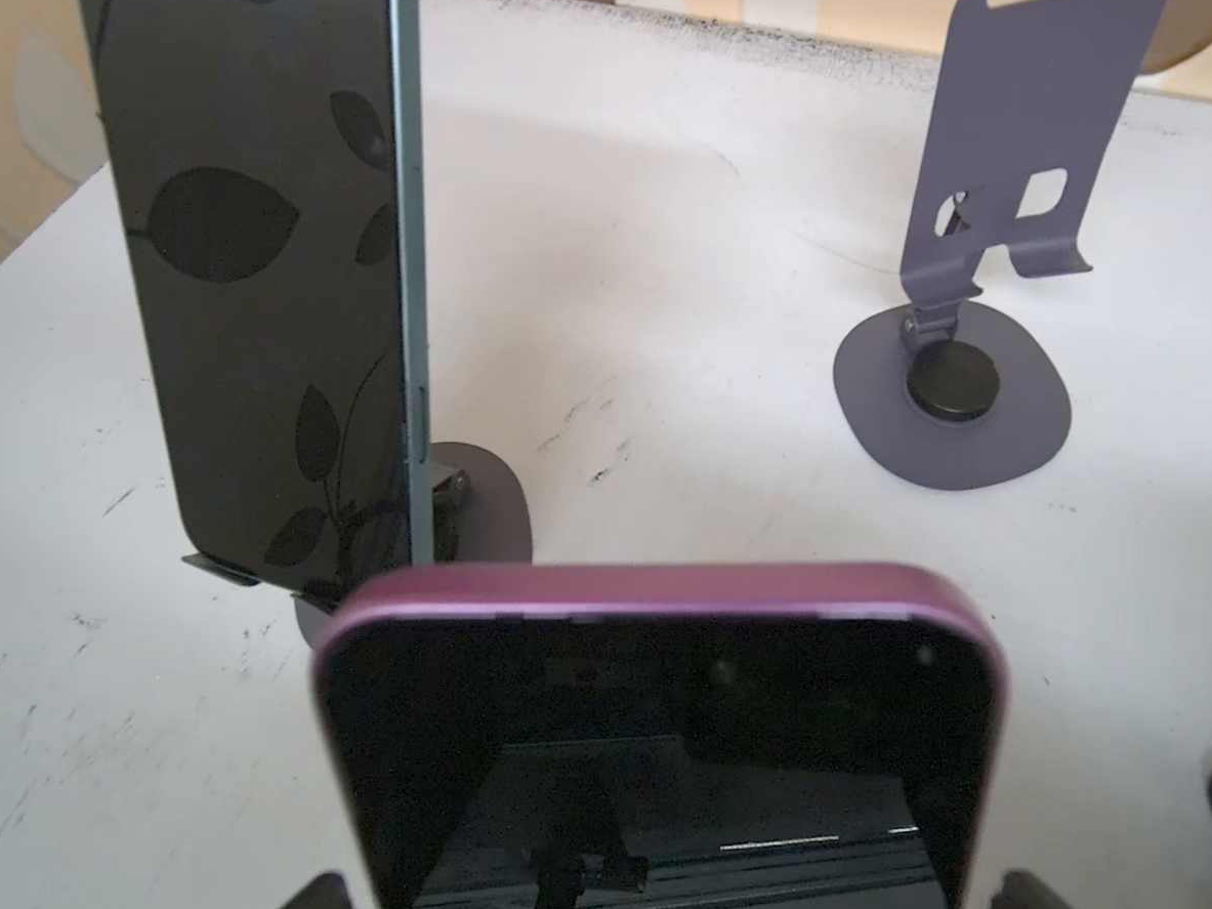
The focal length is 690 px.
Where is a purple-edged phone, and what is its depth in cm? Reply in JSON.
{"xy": [662, 768], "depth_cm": 7.4}
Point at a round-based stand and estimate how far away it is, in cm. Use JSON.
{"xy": [996, 435], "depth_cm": 25.2}
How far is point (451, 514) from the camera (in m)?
0.245
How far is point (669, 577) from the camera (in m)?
0.068
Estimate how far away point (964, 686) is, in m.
0.067
